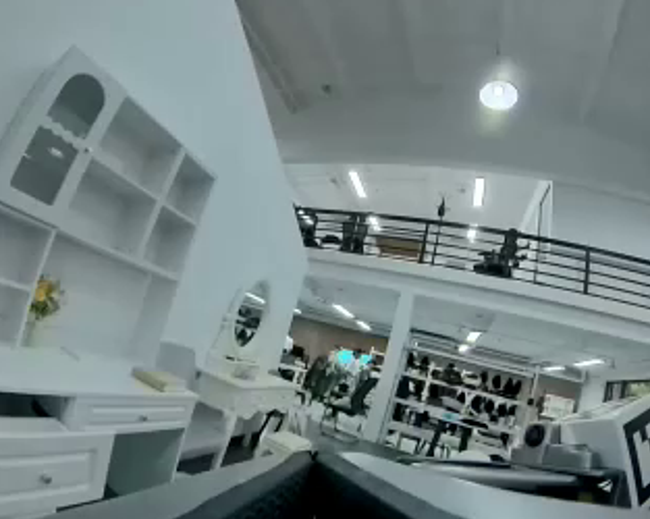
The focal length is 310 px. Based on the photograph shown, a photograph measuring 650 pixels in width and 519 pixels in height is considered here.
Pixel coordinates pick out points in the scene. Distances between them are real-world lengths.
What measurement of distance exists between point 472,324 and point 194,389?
554.9cm

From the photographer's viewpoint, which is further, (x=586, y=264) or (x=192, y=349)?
(x=586, y=264)

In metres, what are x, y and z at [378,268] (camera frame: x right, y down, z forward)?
(0.950, 0.156, 5.469)

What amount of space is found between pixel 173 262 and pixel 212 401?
1.085m

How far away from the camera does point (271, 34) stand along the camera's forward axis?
519.2cm

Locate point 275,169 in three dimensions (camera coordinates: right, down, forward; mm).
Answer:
(-454, -842, 2854)

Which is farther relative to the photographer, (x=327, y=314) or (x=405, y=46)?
(x=327, y=314)

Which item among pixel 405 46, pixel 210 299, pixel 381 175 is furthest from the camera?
pixel 381 175

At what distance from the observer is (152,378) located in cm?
125.9

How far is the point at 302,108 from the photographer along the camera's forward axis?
21.373 ft

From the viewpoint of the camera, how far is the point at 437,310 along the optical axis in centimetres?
554.0

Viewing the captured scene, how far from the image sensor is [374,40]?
4.942 metres

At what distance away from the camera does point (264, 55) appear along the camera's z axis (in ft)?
17.873

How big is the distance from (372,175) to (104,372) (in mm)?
6509

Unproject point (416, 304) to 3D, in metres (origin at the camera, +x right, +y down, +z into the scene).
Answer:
(1.641, 0.780, 5.449)

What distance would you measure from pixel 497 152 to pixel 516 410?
4472 millimetres

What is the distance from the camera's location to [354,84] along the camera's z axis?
19.054 ft

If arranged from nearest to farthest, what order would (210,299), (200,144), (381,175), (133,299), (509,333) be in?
(133,299), (200,144), (210,299), (509,333), (381,175)

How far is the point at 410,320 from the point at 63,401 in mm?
4871

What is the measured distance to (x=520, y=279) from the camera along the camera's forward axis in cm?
478.7

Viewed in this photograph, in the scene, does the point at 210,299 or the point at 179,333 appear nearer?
the point at 179,333

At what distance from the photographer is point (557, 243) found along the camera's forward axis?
4.764 meters

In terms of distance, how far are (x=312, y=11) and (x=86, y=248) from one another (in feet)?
17.825
